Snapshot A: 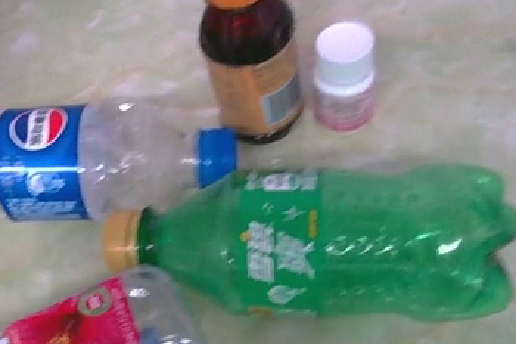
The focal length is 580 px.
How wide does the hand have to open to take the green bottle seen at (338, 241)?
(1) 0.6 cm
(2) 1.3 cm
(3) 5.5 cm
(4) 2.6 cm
3
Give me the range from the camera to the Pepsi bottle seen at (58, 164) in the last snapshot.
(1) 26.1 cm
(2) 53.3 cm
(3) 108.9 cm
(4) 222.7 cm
1
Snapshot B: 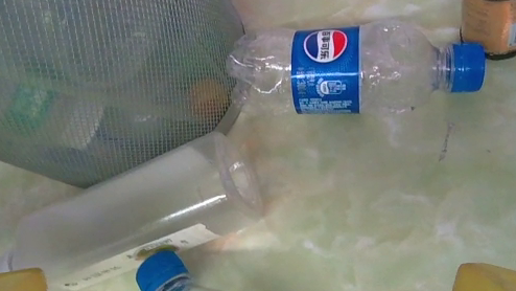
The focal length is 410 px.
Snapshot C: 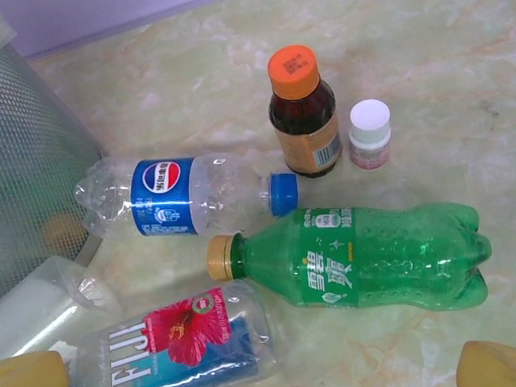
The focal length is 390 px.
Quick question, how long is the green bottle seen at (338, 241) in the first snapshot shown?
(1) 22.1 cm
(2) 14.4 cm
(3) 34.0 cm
2
